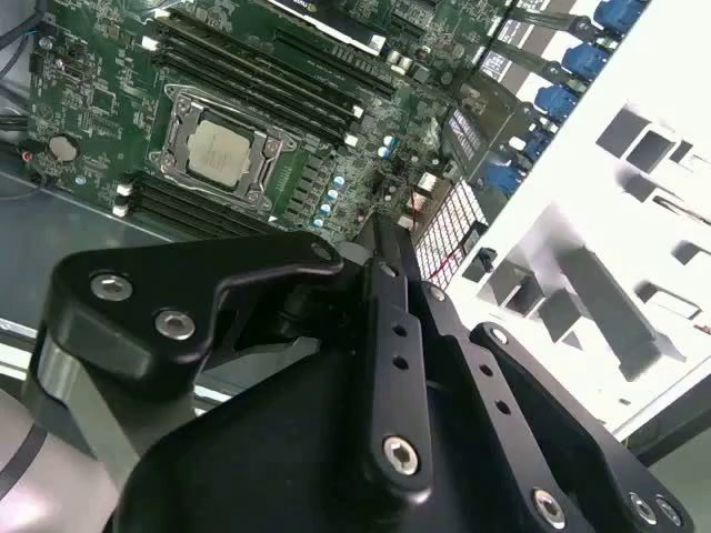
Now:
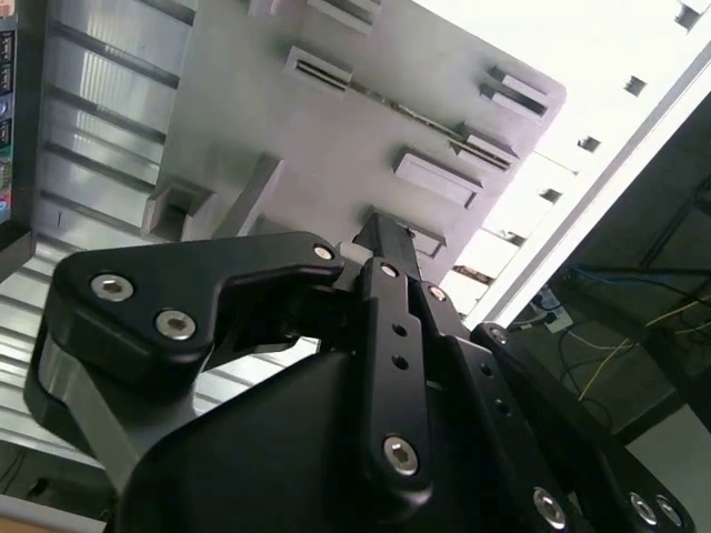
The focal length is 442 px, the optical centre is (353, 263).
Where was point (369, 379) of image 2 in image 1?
on the gripper
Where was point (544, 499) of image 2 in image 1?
on the gripper
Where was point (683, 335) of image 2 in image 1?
out of view
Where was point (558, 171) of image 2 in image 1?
out of view
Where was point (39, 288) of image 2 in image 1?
hidden
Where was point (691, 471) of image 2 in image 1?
out of view
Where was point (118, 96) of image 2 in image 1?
hidden
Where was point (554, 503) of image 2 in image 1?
on the gripper
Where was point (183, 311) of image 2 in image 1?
on the gripper
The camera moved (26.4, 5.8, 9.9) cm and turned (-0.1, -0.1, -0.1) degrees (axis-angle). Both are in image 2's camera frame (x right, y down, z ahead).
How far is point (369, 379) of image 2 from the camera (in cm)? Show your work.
Match in image 1: it moves with the camera, so can't triangulate
Depth ≈ 7.9 cm
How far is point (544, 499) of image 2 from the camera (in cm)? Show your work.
Match in image 1: it moves with the camera, so can't triangulate
Depth ≈ 6.8 cm
